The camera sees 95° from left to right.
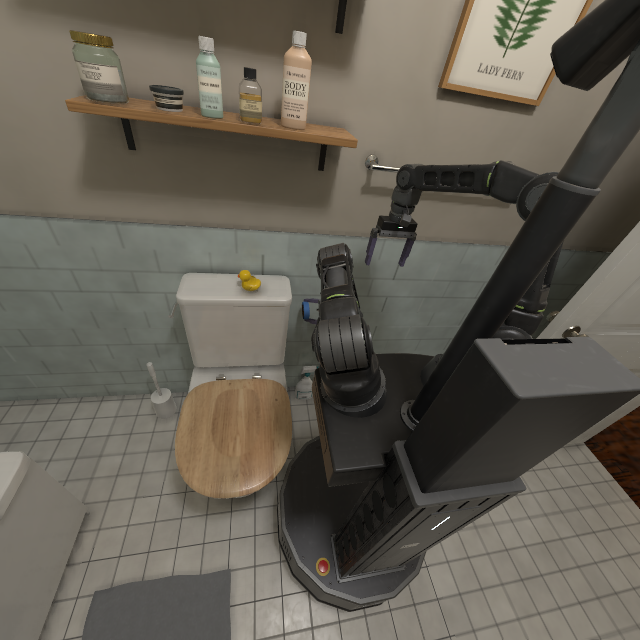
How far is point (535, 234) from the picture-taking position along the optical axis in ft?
1.240

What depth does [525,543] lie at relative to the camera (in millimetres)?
1331

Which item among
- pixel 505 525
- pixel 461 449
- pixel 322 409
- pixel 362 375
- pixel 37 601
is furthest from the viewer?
pixel 505 525

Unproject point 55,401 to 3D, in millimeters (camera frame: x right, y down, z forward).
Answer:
(-1377, 424, 1518)

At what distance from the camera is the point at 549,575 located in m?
1.252

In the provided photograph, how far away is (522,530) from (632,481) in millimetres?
852

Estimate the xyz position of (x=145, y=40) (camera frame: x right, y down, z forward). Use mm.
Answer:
(-439, -704, 734)

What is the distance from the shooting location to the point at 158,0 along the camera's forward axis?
2.277ft

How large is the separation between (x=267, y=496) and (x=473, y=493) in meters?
1.077

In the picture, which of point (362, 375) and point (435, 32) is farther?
point (435, 32)

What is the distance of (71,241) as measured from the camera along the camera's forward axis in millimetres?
1019

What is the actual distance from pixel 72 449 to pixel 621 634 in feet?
7.960

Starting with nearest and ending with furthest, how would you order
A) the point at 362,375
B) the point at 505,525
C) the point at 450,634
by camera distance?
the point at 362,375, the point at 450,634, the point at 505,525

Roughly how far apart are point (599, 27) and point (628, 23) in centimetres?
2.2

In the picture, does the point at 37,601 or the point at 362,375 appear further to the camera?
the point at 37,601

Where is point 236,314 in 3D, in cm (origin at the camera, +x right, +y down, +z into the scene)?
(-32.1, -2.1, 112.0)

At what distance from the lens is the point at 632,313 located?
3.256ft

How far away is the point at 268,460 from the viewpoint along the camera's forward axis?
100.3 cm

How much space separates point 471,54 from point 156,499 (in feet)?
6.449

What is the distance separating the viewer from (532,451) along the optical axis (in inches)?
17.65

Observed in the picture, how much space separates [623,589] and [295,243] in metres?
2.027

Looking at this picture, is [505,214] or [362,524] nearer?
[362,524]

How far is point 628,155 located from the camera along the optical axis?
3.766ft
